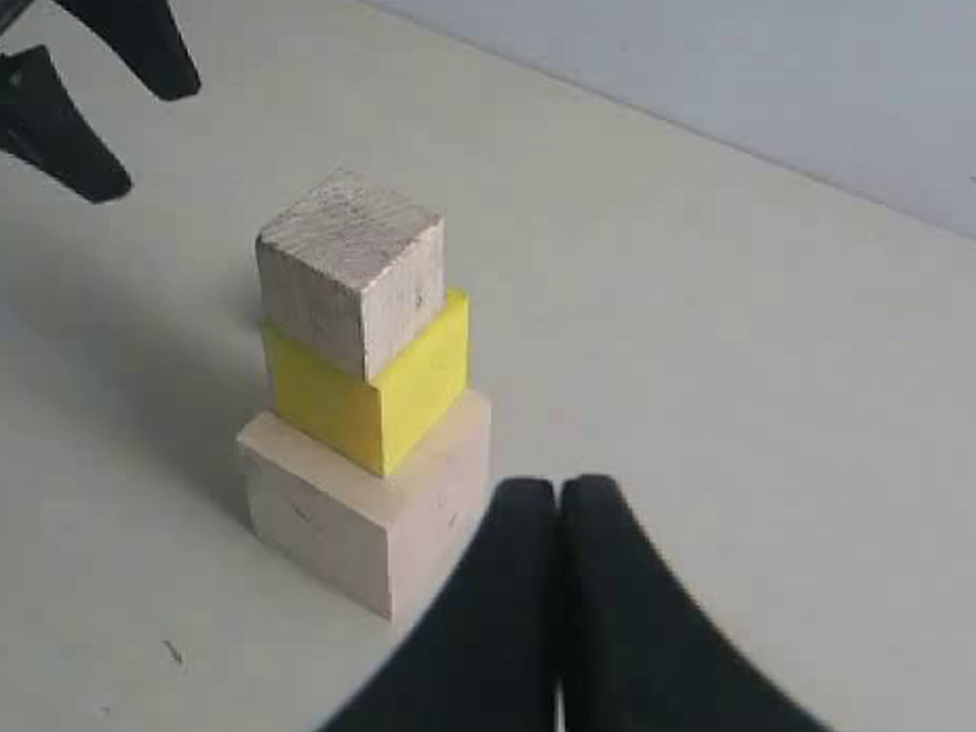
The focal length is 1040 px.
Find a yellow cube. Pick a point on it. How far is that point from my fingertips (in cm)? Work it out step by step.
Where the fingertips would meet: pixel (558, 559), depth ≈ 12.0 cm
Yellow cube: pixel (376, 420), depth ≈ 40.8 cm
Forward = object depth - fingertip depth = 40.8 - 12.0 = 28.8 cm
Right of the fingertips ≈ -6.8 cm
Down from the fingertips ≈ 2.7 cm
Total distance = √(forward² + right² + down²) = √(28.8² + (-6.8)² + 2.7²) = 29.7 cm
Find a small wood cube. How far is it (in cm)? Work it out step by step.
Position in the image: (353, 254)
Opposite edges: (276, 220), (430, 320)
Size in pixels = √((430 - 276)² + (320 - 220)²) = 184 px
True size ≈ 7.1 cm
Distance = focal length · true size / size in pixels = 1040 · 7.1 / 184 = 40.1 cm
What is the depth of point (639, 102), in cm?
78.1
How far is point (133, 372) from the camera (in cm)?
57.7
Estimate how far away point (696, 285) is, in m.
0.650
